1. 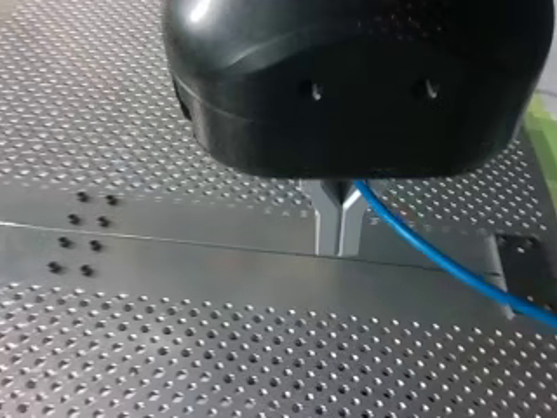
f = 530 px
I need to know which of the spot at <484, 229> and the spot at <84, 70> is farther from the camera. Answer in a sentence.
Of the spot at <484, 229> and the spot at <84, 70>, the one sitting further away is the spot at <84, 70>.
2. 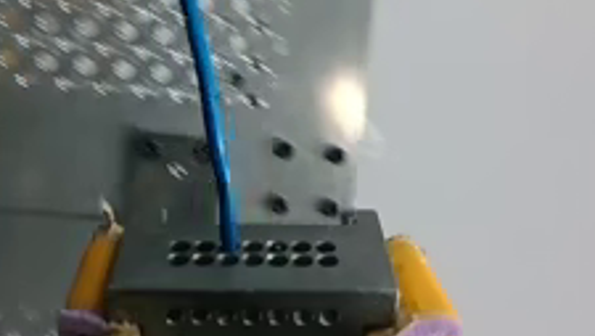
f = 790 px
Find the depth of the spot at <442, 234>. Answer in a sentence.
In camera coordinates, the spot at <442, 234> has a depth of 47 centimeters.
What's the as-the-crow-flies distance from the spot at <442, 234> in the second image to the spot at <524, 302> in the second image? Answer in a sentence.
The estimated distance from the spot at <524, 302> in the second image to the spot at <442, 234> in the second image is 7 centimeters.
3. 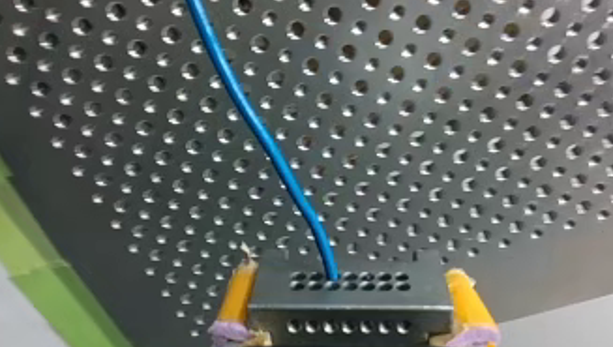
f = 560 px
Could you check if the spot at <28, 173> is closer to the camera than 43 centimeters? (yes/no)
Yes.
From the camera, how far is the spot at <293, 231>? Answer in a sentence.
By my estimate, the spot at <293, 231> is 35 centimeters from the camera.
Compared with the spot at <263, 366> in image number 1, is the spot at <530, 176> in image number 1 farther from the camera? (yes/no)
Yes.
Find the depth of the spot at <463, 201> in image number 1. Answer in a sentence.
By my estimate, the spot at <463, 201> in image number 1 is 62 centimeters from the camera.
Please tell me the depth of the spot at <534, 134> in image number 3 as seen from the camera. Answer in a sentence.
The range from the camera to the spot at <534, 134> in image number 3 is 31 centimeters.
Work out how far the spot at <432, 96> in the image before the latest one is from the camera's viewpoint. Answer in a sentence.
The camera sees the spot at <432, 96> in the image before the latest one at a depth of 46 centimeters.
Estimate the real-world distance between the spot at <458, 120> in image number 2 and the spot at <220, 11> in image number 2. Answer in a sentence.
Measured in 3D, the distance from the spot at <458, 120> in image number 2 to the spot at <220, 11> in image number 2 is 15 centimeters.
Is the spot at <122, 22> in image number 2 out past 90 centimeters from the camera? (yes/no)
No.
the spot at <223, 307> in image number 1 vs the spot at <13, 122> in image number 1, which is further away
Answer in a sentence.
Looking at the spot at <223, 307> in image number 1 and the spot at <13, 122> in image number 1, the one further back is the spot at <13, 122> in image number 1.
